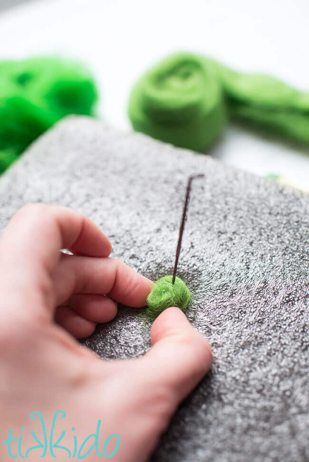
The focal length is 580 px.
What's the grasp width for the green wool ball near [167, 296]?
(A) 1.0 cm
(B) 0.2 cm
(C) 0.5 cm
(D) 2.1 cm
D
Can you tell how far the green wool ball near [167, 296] is from the camera?
(A) 39.8 cm
(B) 25.8 cm
(C) 16.8 cm
B
